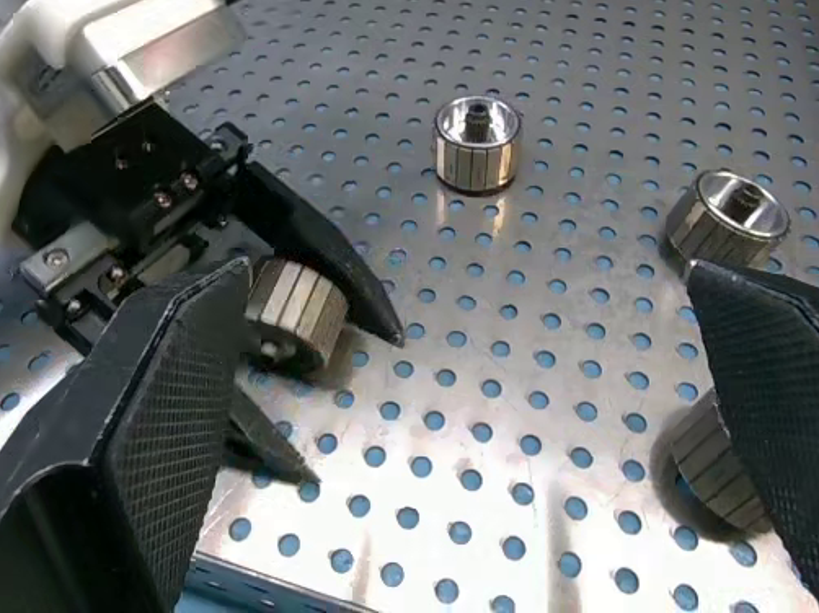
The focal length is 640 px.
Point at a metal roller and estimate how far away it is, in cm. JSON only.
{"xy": [475, 127], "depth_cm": 25.1}
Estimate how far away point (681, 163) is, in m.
0.272
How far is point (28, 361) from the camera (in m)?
0.218
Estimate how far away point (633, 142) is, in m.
0.281
